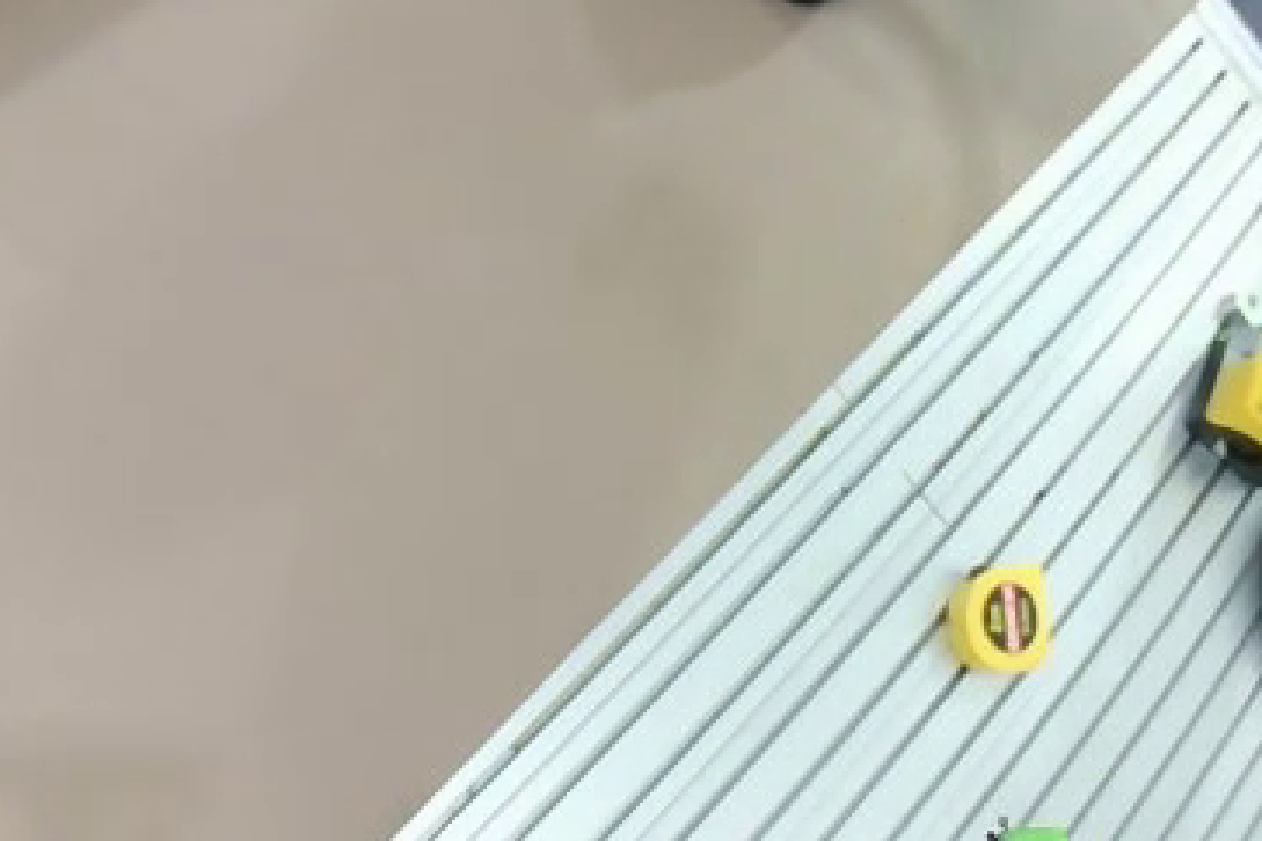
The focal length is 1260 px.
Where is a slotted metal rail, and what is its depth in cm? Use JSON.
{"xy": [766, 724], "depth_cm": 63.5}
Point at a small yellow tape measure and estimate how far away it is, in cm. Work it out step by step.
Position in the image: (996, 616)
Edge pixels: (997, 568), (997, 672)
Size in pixels = 672 - 568 = 104 px
Actual size: about 5.7 cm
Distance from the camera = focal length * actual size / size in pixels = 1260 * 5.7 / 104 = 69.1 cm
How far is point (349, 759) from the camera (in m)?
0.421
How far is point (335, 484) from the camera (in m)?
0.433
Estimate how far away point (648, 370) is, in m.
0.483
